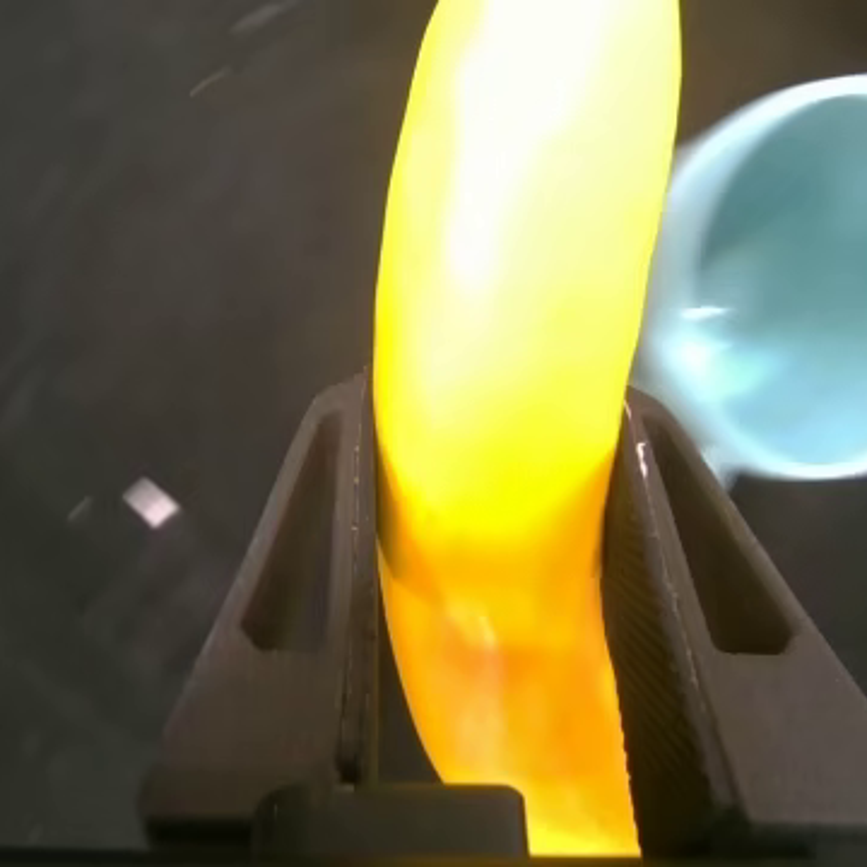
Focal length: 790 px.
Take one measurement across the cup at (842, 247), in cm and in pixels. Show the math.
Physical span ≈ 7.6 cm
Edges: (842, 78), (842, 475)
Apparent span = 475 − 78 = 397 px
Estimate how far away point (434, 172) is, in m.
0.09
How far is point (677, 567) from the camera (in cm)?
8.6
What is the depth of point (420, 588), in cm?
10.4
